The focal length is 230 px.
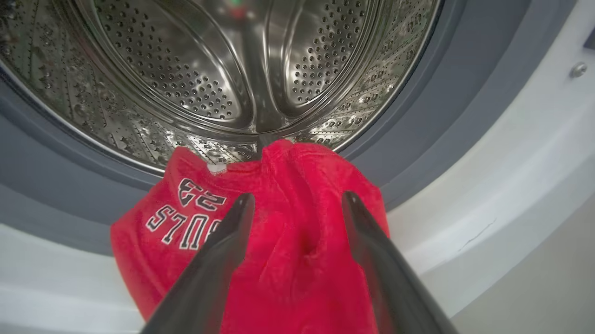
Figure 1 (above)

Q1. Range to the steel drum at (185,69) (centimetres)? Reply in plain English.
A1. Roughly 42.6 cm from the viewpoint.

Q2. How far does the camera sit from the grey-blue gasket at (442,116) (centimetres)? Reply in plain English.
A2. It's about 13.5 cm away.

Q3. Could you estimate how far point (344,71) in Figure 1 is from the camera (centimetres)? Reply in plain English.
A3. Looks like 47.3 cm.

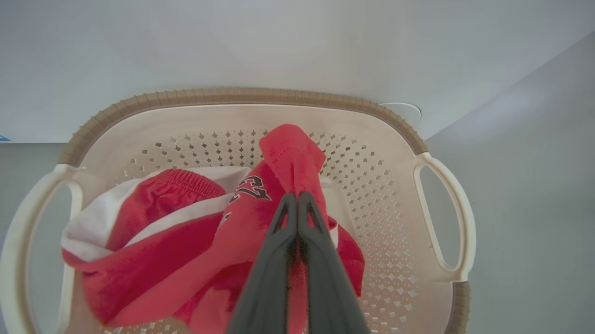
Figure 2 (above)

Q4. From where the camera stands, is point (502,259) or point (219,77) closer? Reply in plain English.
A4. Point (219,77) is closest.

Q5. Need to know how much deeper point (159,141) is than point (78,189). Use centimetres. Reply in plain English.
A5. Depth difference is 5.1 cm.

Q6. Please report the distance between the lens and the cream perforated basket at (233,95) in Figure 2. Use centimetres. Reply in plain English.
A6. Its depth is about 19.5 cm.

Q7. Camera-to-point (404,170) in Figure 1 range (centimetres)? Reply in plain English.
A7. About 14.5 cm from the camera.

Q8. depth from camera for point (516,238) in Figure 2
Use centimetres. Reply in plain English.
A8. I'd estimate 38.2 cm.

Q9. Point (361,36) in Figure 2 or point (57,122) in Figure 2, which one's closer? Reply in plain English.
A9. Should be point (361,36) in Figure 2.

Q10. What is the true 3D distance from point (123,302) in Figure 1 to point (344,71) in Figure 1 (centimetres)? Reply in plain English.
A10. It comes to 48.6 cm.

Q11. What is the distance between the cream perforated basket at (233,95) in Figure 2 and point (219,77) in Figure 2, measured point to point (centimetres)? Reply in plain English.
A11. Roughly 1.9 cm in a straight line.

